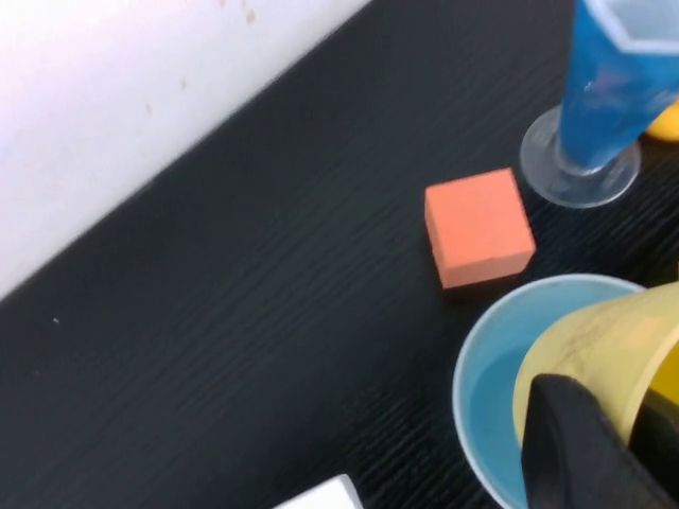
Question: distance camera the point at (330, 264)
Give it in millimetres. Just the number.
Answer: 327

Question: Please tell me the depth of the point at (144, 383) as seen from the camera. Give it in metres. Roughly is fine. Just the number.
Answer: 0.32

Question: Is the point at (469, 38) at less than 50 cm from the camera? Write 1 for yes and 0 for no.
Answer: 1

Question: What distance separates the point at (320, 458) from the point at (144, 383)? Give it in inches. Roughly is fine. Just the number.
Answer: 4

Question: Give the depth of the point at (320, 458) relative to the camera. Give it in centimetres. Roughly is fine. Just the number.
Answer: 29

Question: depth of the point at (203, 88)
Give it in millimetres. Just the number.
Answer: 349

